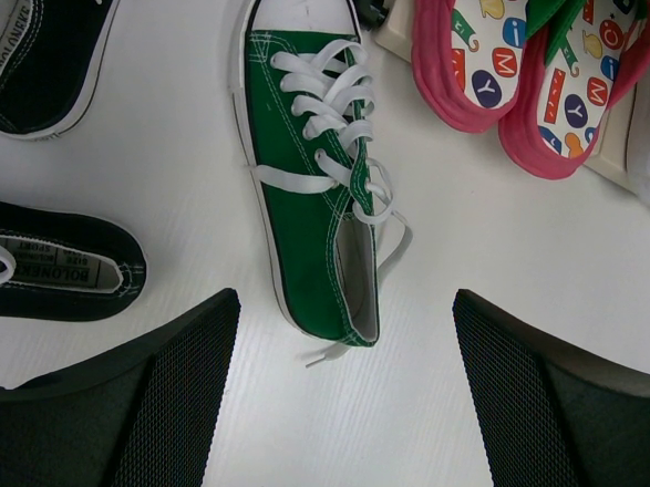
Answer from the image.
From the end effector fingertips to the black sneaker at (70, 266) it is 198mm.
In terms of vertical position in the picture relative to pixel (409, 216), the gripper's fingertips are further down.
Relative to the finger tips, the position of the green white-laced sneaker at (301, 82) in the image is higher.
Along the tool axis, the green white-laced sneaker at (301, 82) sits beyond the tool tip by 163mm.
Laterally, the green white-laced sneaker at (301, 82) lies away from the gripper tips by 28mm to the left.
